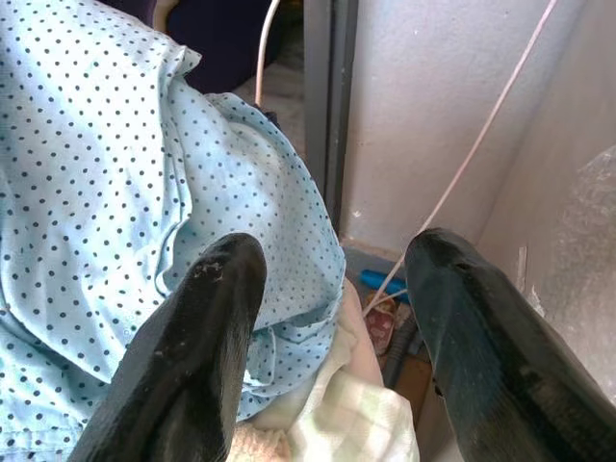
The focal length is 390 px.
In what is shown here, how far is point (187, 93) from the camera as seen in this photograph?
0.174 metres

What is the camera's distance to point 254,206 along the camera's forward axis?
0.589 ft

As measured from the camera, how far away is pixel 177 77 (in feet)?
0.572

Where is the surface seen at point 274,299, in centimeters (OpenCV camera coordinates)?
(-1.8, 3.4, 18.7)

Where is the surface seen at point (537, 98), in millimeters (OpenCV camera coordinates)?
(353, -205, 604)

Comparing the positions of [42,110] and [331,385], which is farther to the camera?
[331,385]

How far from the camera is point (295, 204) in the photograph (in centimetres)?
20.2

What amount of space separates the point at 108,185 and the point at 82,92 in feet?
0.135

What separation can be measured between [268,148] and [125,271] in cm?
9.6

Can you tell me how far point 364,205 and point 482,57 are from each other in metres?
0.372

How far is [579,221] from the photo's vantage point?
0.698 ft

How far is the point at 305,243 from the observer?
0.206m

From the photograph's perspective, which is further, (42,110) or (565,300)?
(565,300)

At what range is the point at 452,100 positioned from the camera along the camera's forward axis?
26.19 inches

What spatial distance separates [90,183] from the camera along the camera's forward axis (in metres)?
0.157

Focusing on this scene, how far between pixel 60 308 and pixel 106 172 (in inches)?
2.22

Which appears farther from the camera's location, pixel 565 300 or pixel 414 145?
pixel 414 145
